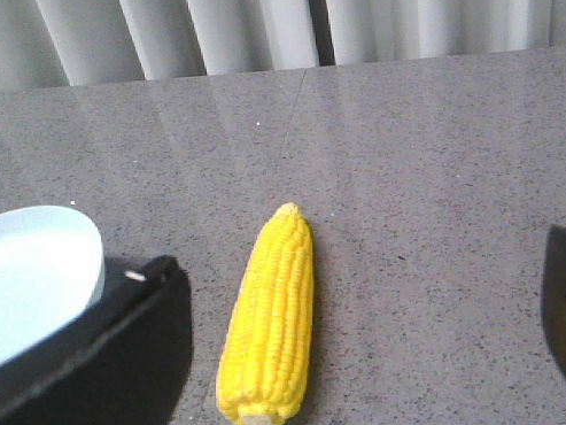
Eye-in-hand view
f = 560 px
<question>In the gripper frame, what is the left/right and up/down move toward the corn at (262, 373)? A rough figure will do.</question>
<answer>6 cm left / 16 cm down</answer>
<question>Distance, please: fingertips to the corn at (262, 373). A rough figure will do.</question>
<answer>~23 cm</answer>
